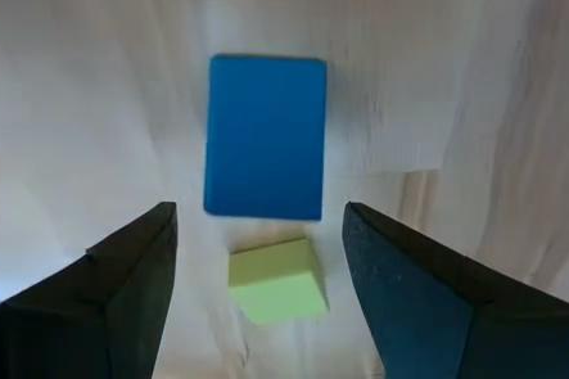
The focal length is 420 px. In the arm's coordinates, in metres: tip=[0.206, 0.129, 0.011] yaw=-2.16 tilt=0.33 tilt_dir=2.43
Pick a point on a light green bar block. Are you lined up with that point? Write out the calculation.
Light green bar block: at (274, 280)
Where the gripper would land: (267, 162)
Offset right in the image ~ 0.004 m
Offset up in the image ~ -0.043 m
Image right, in the arm's axes = (cos(yaw), sin(yaw)) = (cos(-2.16), sin(-2.16)) = (-0.556, -0.831)
Image up, in the arm's axes = (-sin(yaw), cos(yaw)) = (0.831, -0.556)
Move = offset right * image right + offset up * image up = 0.004 * (-0.556, -0.831) + (-0.043) * (0.831, -0.556) = (-0.038, 0.021) m
Goal = tip + move = (0.206, 0.129) + (-0.038, 0.021) = (0.168, 0.150) m
Distance to move = sqrt((-0.038)**2 + 0.021**2) = 0.043 m
Lined up (within 0.02 m)? 0.043 >= 0.02, so no
